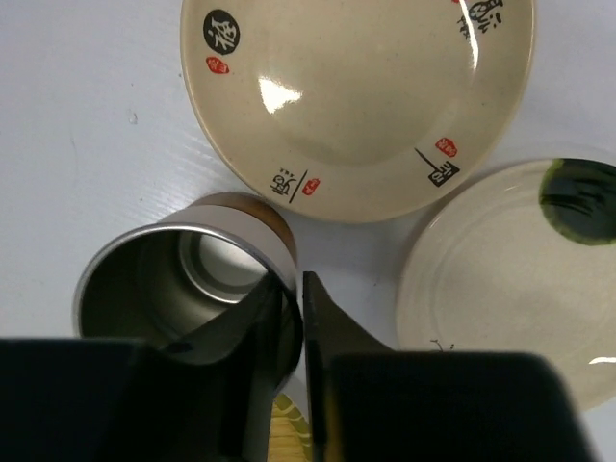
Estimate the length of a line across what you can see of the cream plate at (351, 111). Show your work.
True size ≈ 14.5 cm
Edge pixels: (195, 111), (513, 111)
Size in the image = 513 − 195 = 318 px
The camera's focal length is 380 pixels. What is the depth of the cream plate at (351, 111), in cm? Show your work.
Distance = focal length × true size / size in the image = 380 × 14.5 / 318 = 17.3 cm
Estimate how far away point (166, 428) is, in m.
0.041
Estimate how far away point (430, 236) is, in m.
0.198
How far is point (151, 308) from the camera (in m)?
0.168
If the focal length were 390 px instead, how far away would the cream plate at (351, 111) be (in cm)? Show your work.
Distance = focal length × true size / size in the image = 390 × 14.5 / 318 = 17.8 cm
